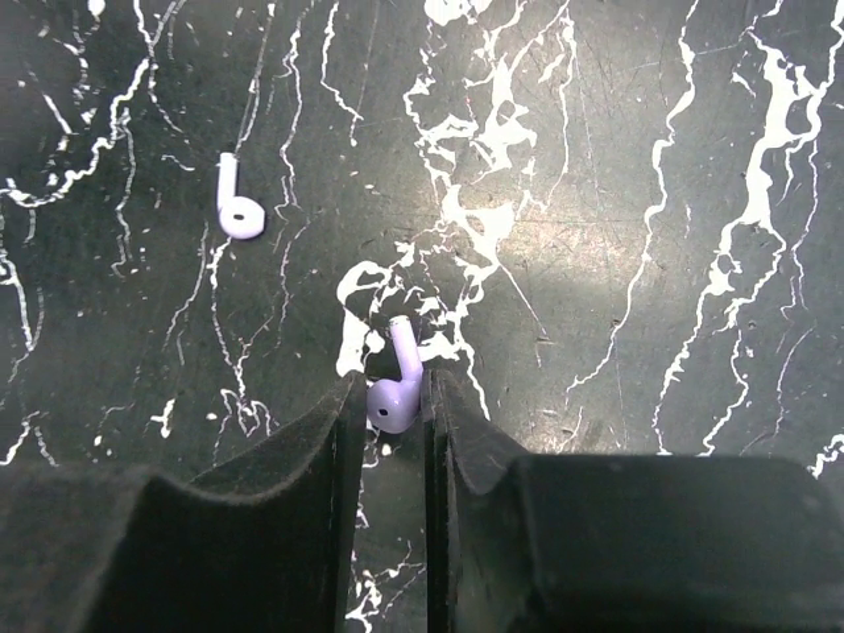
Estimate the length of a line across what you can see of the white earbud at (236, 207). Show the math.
True span ~ 2.8 cm
Endpoints: (219, 174), (252, 237)
Apparent span = sqrt((252 - 219)**2 + (237 - 174)**2) = 71 px
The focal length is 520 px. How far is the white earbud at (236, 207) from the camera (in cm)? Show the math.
Depth = focal length * true span / apparent span = 520 * 2.8 / 71 = 20.5 cm
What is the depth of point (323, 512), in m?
0.074
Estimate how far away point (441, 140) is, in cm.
19.6
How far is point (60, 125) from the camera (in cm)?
20.4
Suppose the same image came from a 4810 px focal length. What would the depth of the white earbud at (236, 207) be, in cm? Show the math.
Depth = focal length * true span / apparent span = 4810 * 2.8 / 71 = 189.7 cm
